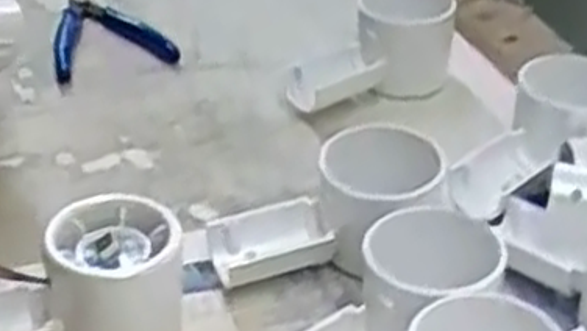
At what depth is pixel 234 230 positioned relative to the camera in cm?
52.8

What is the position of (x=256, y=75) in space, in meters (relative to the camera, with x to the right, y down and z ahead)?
(-0.024, -0.059, 0.718)

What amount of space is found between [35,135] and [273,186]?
13.9cm

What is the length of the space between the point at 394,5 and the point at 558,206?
20.3 cm

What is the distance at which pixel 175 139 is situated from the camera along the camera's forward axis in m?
0.64

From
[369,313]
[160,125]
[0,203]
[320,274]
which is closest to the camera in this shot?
[369,313]

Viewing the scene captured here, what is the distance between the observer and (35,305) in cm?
46.9

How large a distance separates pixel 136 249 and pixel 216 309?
0.06 meters

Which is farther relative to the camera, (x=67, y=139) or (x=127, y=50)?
(x=127, y=50)

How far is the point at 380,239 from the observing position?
0.47m

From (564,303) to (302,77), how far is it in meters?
0.22

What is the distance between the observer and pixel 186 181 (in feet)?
1.91

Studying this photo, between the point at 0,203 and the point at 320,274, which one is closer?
the point at 320,274

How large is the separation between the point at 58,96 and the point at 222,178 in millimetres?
162

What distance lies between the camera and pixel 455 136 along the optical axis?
68.9 cm

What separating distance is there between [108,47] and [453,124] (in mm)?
232

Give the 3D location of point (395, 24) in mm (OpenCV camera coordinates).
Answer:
(61, -85, 659)

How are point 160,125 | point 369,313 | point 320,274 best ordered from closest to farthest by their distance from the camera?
point 369,313, point 320,274, point 160,125

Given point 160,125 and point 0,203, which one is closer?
point 0,203

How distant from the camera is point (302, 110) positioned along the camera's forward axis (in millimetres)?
652

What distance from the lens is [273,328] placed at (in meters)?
0.50

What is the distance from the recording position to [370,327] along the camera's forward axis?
47.1 cm

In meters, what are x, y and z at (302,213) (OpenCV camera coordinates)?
(0.004, 0.023, 0.535)
